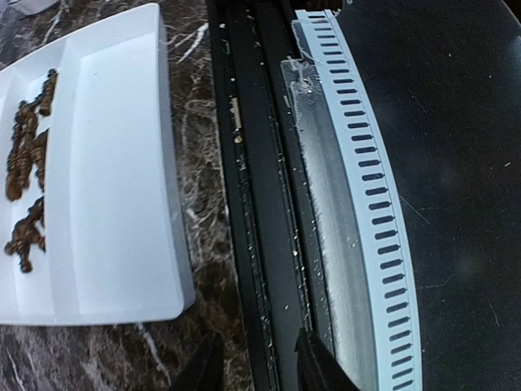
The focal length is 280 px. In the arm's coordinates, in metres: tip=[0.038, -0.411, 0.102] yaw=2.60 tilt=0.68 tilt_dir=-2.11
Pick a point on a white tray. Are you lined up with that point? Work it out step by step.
White tray: pixel (115, 265)
Where the gripper would land, going straight down: (260, 311)
Gap right in the image ≈ -0.109 m
Gap up in the image ≈ 0.029 m
Image right, in the arm's axes = (cos(yaw), sin(yaw)) = (cos(2.60), sin(2.60)) = (-0.857, 0.516)
Image up, in the arm's axes = (-sin(yaw), cos(yaw)) = (-0.516, -0.857)
Move = gap right * image right + gap up * image up = -0.109 * (-0.857, 0.516) + 0.029 * (-0.516, -0.857) = (0.078, -0.081) m
New position = tip + move = (0.038, -0.411) + (0.078, -0.081) = (0.116, -0.492) m
Length of the move = sqrt(0.078^2 + (-0.081)^2) = 0.112 m
Lined up (within 0.02 m)? 0.112 >= 0.02, so no
